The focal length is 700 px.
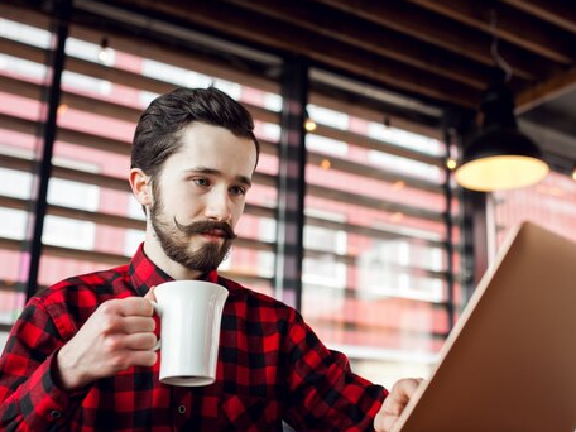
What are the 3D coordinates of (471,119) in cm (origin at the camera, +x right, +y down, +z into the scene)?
(146, -77, 552)

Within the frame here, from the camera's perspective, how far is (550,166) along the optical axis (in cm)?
486

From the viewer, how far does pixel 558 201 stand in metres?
4.81

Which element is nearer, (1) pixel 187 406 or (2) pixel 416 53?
(1) pixel 187 406

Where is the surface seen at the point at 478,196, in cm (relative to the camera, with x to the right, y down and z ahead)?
(148, -15, 540)

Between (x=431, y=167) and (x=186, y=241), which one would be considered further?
(x=431, y=167)

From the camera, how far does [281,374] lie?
61.6 inches

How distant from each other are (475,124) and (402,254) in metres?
1.24

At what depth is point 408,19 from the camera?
4.61 m

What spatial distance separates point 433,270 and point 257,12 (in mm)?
2263

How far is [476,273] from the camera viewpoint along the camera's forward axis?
533cm

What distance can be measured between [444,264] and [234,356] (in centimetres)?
407

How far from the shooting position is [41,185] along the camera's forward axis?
154 inches

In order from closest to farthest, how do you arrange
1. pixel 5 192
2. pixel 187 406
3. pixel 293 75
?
pixel 187 406 < pixel 5 192 < pixel 293 75

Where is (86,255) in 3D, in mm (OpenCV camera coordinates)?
(-1150, 228, 4031)

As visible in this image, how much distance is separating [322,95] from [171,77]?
1.13 meters

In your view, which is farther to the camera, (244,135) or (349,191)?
(349,191)

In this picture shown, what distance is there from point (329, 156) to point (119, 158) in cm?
147

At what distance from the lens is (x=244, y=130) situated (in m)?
1.42

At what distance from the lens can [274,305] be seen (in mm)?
1611

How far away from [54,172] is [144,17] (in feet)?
3.76

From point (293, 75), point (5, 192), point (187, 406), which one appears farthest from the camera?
point (293, 75)

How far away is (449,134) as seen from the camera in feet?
17.9
